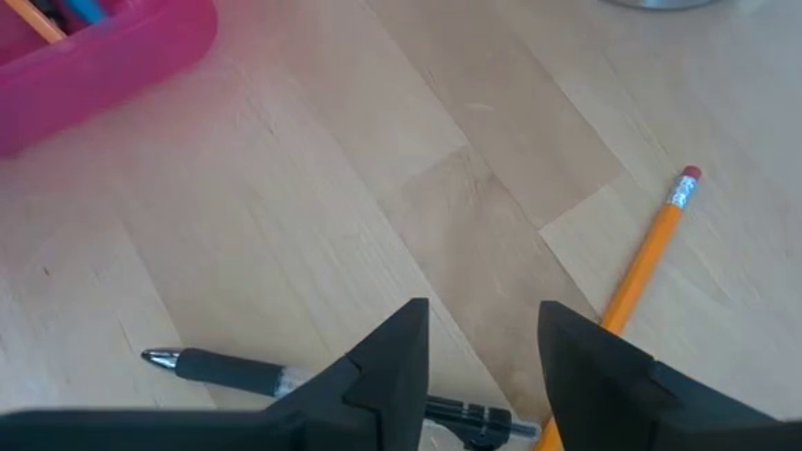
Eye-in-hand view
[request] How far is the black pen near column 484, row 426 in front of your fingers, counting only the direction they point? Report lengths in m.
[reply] 0.027 m
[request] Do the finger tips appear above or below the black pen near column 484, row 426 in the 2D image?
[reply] Above
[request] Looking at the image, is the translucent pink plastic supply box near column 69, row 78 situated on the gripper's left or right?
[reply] Left
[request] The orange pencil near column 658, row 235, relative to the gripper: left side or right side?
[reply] Right
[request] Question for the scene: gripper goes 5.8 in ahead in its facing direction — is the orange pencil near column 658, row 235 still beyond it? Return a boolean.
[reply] False
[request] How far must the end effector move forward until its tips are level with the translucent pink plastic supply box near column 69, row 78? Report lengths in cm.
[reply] 8.9 cm
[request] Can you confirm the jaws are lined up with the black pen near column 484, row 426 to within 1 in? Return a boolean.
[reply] False
